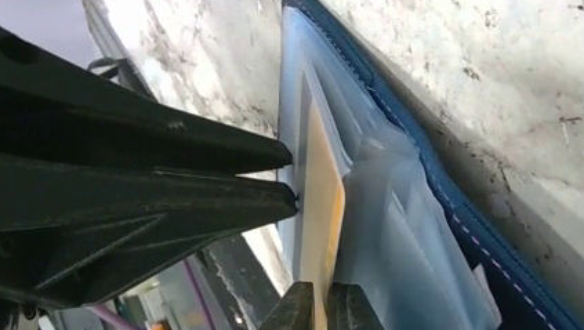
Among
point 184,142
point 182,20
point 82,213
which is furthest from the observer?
point 182,20

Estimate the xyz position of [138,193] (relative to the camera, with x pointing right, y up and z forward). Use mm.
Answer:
(-39, -8, 161)

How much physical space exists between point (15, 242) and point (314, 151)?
8.8cm

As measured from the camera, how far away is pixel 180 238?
0.19 m

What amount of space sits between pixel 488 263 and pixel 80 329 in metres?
2.60

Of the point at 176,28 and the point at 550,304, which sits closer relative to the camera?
the point at 550,304

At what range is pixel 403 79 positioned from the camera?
14.0cm

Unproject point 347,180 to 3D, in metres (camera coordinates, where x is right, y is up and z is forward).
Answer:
(0.012, -0.003, 0.132)

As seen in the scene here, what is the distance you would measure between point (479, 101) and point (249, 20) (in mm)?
129

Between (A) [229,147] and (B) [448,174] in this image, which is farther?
(A) [229,147]

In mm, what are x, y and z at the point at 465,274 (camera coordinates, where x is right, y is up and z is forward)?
(35, -22, 116)

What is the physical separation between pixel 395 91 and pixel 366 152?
0.82 inches

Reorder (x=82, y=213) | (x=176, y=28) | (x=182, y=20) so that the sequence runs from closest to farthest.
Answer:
(x=82, y=213), (x=182, y=20), (x=176, y=28)

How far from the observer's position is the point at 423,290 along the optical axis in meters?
0.12

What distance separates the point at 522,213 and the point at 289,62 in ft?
0.30

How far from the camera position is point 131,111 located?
0.17 meters

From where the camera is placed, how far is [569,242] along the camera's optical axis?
0.10 metres

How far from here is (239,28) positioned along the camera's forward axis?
24.1 cm

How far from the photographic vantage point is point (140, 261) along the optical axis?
192 mm

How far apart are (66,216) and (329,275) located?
6.6 centimetres

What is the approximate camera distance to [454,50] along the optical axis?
11.9 cm

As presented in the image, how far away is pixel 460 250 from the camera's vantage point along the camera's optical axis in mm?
118
